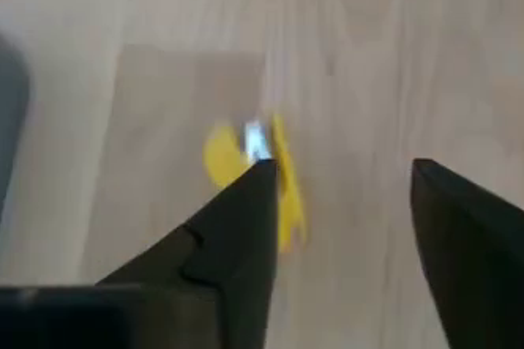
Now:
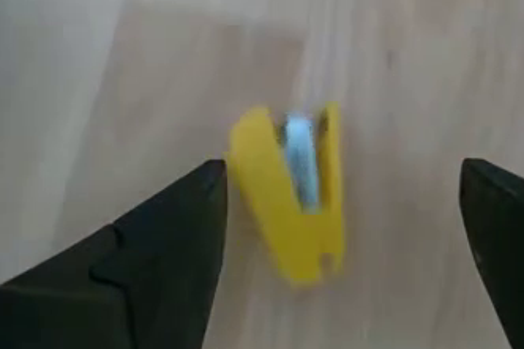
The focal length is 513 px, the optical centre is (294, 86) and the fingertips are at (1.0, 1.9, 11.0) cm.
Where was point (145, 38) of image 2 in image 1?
[142, 74]
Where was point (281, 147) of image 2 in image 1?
[243, 153]
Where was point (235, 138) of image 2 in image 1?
[208, 146]
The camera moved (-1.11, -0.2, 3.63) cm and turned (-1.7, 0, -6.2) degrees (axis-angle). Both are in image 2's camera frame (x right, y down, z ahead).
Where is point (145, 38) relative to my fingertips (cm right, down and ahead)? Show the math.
Same point in image 1: (142, 74)
Lens distortion: small
Corrected for the turn = (142, 74) rotated by (1.7, 0, 6.2) degrees = (145, 42)
Parallax in y = 42 - 38 = 4 px, too small to triangulate
Estimated depth ≈ 12.4 cm
Right of the camera = (x - centre x) · depth / focal length = (145 - 294) · 12.4 / 513 = -3.6 cm
Down from the camera = (y - centre y) · depth / focal length = (38 - 86) · 12.4 / 513 = -1.2 cm
From the fingertips = (right, down, depth) - fingertips = (-3.6, -1.2, 12.4) - (1.0, 1.9, 11.0) = (-4.6, -3.1, 1.4) cm
If I closed now, would that point be between the fingertips? no
